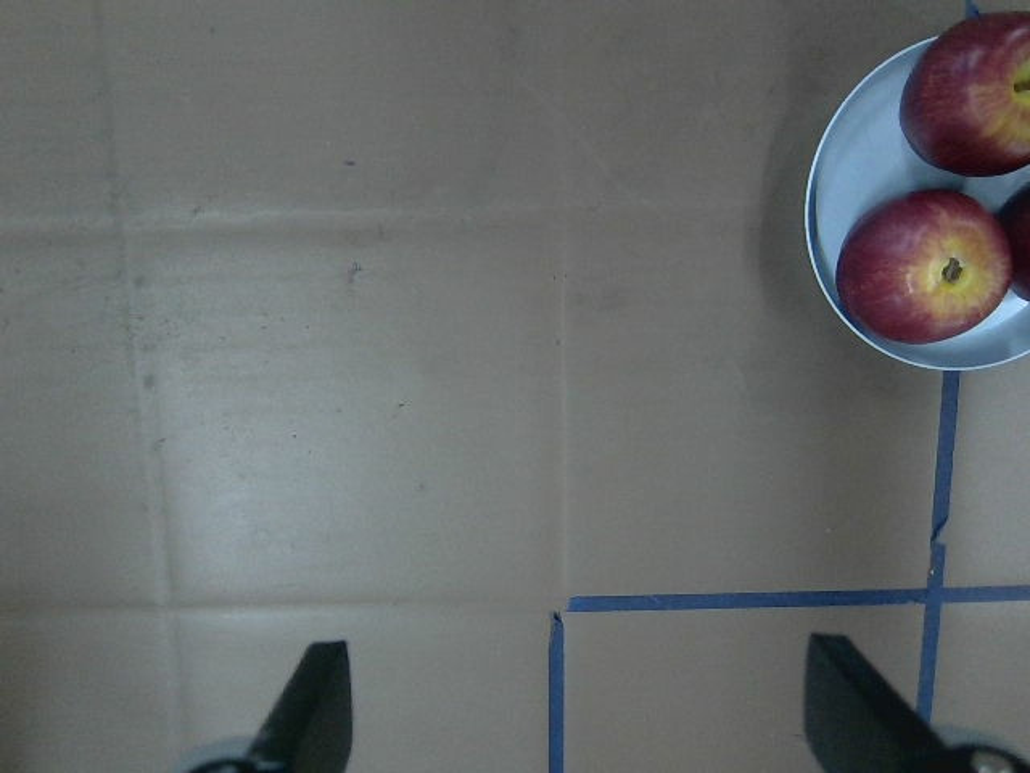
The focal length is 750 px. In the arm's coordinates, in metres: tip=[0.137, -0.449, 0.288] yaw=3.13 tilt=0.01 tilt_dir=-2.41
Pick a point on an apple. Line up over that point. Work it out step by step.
Apple: at (924, 266)
Spot straight below the gripper: (537, 439)
Error right in the picture ≈ 0.190 m
Error up in the picture ≈ 0.093 m
Picture right, in the arm's axes = (cos(yaw), sin(yaw)) = (cos(3.13), sin(3.13)) = (-1.000, 0.012)
Picture up, in the arm's axes = (-sin(yaw), cos(yaw)) = (-0.012, -1.000)
Move = error right × picture right + error up × picture up = 0.190 × (-1.000, 0.012) + 0.093 × (-0.012, -1.000) = (-0.191, -0.091) m
New position = tip + move = (0.137, -0.449) + (-0.191, -0.091) = (-0.054, -0.540) m
Distance to move = √((-0.191)² + (-0.091)²) = 0.212 m
Lined up already (within 0.02 m)? 0.212 ≥ 0.02, so no
